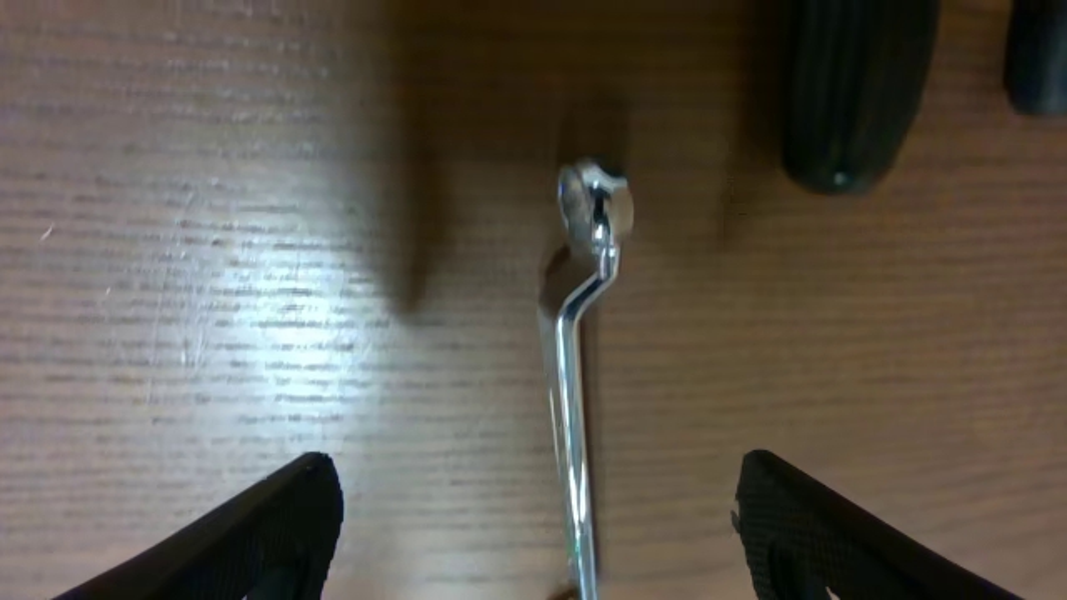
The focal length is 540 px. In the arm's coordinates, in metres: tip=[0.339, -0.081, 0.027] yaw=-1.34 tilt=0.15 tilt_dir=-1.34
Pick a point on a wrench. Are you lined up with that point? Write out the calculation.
Wrench: at (574, 415)
Going straight down, the gripper lands at: (504, 374)
Error right in the image ~ 0.017 m
Error up in the image ~ -0.012 m
Image right, in the arm's axes = (cos(yaw), sin(yaw)) = (cos(-1.34), sin(-1.34)) = (0.229, -0.973)
Image up, in the arm's axes = (-sin(yaw), cos(yaw)) = (0.973, 0.229)
Move = error right * image right + error up * image up = 0.017 * (0.229, -0.973) + (-0.012) * (0.973, 0.229) = (-0.008, -0.019) m
Target = tip + move = (0.339, -0.081) + (-0.008, -0.019) = (0.331, -0.100) m
Distance to move = sqrt((-0.008)**2 + (-0.019)**2) = 0.021 m
Lined up (within 0.02 m)? 0.021 >= 0.02, so no
